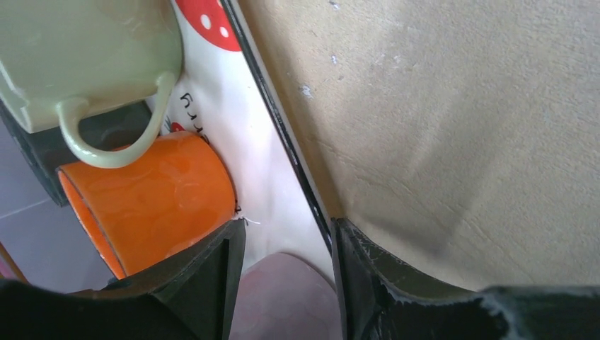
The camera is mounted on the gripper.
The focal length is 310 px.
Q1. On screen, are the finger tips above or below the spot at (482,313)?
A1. The finger tips appear above the spot at (482,313) in the 2D image.

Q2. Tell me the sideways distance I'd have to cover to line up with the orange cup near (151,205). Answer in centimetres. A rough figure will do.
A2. That's 8 cm to the left.

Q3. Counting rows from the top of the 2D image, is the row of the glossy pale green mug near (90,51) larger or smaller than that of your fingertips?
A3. The row number is smaller for the glossy pale green mug near (90,51).

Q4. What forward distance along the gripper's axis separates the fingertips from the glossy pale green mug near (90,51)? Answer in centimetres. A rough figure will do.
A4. Approx. 6 cm.

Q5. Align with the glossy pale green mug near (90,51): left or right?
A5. The answer is left.

